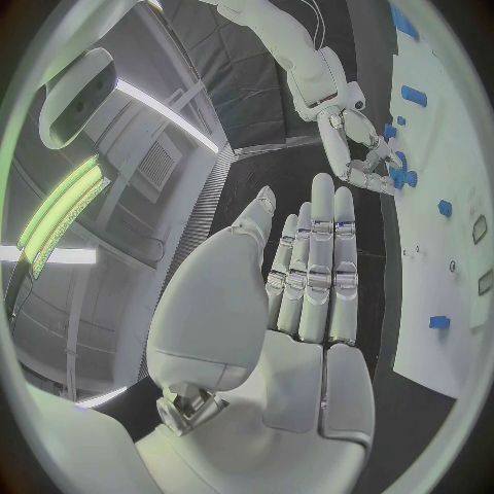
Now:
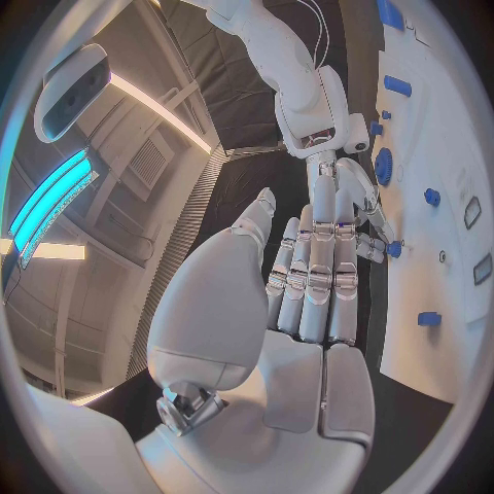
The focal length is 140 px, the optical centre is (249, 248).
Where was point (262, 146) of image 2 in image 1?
[271, 144]
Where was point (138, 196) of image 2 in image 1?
[147, 198]
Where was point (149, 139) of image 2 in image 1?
[157, 142]
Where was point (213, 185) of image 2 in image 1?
[222, 185]
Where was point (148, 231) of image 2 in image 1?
[159, 232]
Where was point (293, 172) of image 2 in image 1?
[303, 169]
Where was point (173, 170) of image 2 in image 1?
[181, 171]
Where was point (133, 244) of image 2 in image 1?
[143, 246]
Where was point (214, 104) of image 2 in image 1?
[221, 104]
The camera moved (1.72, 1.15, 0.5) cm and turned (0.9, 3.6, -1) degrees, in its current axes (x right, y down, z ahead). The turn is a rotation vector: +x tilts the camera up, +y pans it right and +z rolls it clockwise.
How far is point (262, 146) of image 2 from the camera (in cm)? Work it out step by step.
In image 1: (271, 144)
Lens distortion: too large to triangulate
Depth by eye ≈ 123.7 cm
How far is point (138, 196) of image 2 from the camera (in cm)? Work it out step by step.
In image 1: (147, 198)
Lens distortion: too large to triangulate
Depth by eye ≈ 143.8 cm
